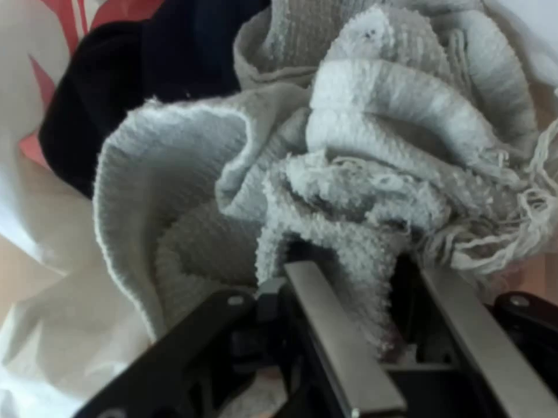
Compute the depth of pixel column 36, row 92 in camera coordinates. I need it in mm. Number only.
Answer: 182
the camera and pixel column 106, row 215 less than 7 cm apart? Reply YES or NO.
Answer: NO.
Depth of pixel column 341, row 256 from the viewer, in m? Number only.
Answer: 0.12
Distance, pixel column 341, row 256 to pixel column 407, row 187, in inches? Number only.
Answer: 1
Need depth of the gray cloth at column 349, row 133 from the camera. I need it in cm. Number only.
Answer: 12
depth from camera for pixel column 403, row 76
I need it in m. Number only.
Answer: 0.12
